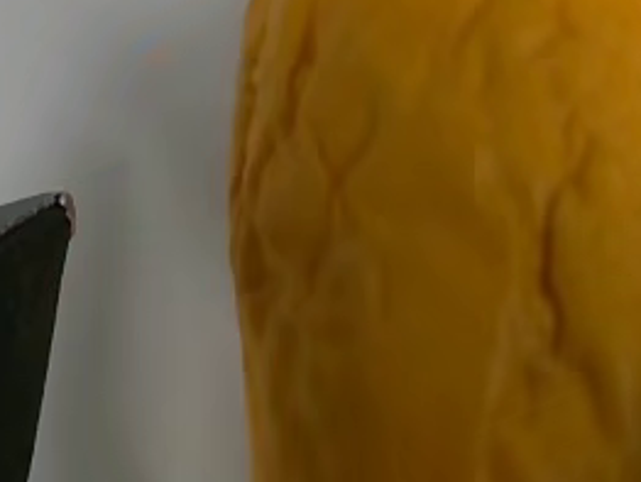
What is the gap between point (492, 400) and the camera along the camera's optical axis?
7.8cm

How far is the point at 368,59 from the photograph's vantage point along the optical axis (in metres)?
0.092

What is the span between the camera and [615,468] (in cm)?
7.9

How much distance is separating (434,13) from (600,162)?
0.85 inches

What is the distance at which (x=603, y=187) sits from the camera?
0.085m

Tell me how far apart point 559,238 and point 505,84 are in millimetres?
16

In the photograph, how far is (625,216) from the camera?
8.4 cm

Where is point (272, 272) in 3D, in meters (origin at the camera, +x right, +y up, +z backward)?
(-0.005, -0.003, -0.093)

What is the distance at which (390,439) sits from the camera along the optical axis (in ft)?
0.261

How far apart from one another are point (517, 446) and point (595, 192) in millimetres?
23

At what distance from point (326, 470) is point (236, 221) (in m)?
0.028

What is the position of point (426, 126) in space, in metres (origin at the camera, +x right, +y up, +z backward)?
(0.010, 0.010, -0.087)

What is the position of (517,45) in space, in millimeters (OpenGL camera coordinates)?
(18, 19, -91)

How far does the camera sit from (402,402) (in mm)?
79

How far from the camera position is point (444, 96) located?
0.088 meters

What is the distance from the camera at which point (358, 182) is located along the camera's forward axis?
0.290 ft
